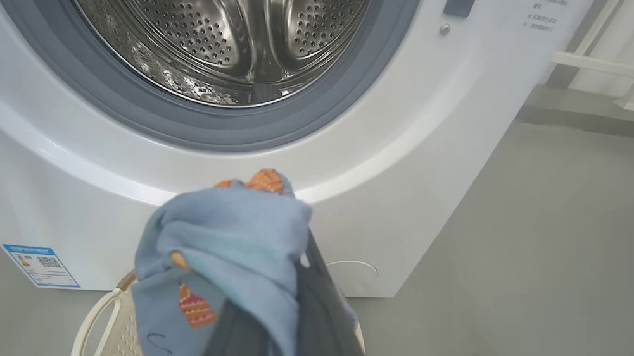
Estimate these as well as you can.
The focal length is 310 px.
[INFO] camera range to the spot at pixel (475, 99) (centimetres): 29
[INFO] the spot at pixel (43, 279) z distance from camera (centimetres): 41
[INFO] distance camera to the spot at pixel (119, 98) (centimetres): 27
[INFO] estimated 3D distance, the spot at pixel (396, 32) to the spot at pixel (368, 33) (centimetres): 2
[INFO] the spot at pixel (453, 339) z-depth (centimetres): 49
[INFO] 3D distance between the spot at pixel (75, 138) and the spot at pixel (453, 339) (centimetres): 57
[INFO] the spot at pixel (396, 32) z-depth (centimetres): 26
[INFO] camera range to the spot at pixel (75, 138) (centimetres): 28
